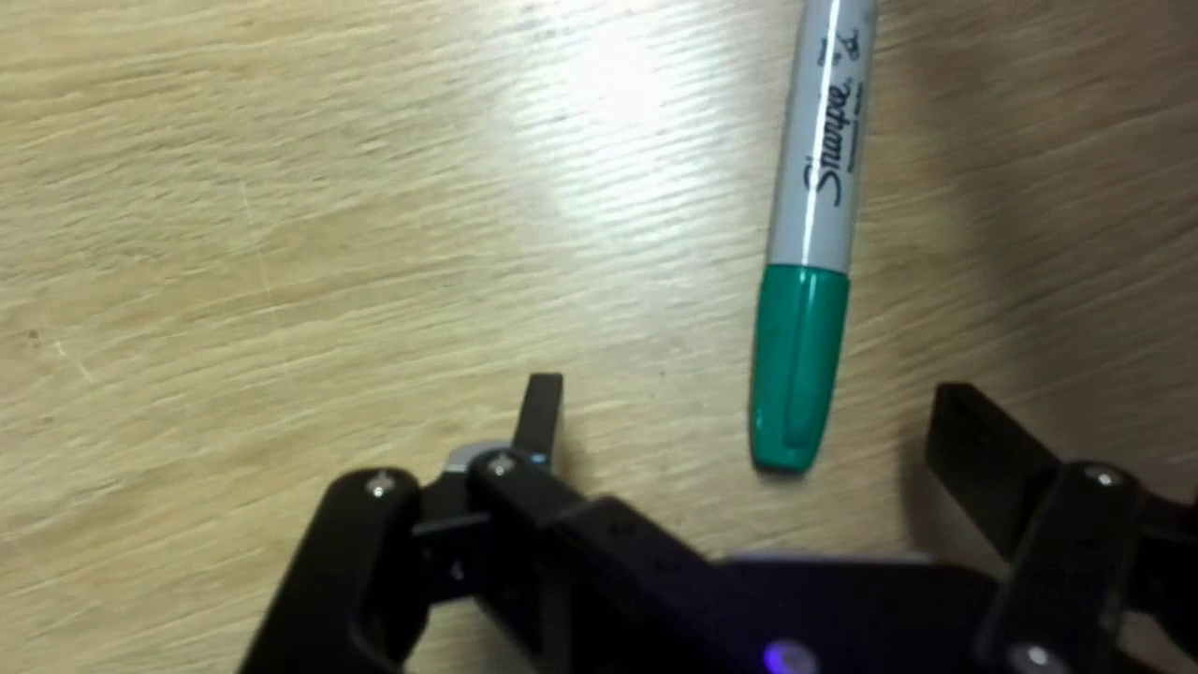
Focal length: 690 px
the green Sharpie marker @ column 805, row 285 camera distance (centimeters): 17
